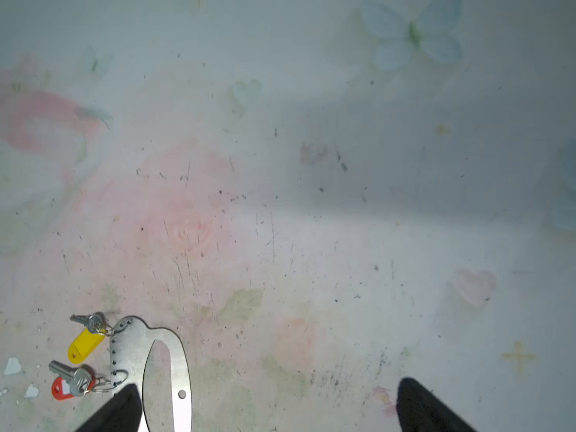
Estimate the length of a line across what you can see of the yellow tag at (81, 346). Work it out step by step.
Actual size ~ 3.7 cm
Edge pixels: (69, 359), (94, 334)
Apparent size = sqrt((94 - 69)**2 + (359 - 334)**2) = 35 px
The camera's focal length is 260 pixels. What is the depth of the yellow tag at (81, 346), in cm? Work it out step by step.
Depth = focal length * actual size / apparent size = 260 * 3.7 / 35 = 27.5 cm
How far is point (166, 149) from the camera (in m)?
0.299
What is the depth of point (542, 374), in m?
0.232
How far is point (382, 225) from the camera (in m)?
0.263
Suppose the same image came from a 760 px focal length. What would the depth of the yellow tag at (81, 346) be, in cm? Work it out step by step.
Depth = focal length * actual size / apparent size = 760 * 3.7 / 35 = 80.3 cm
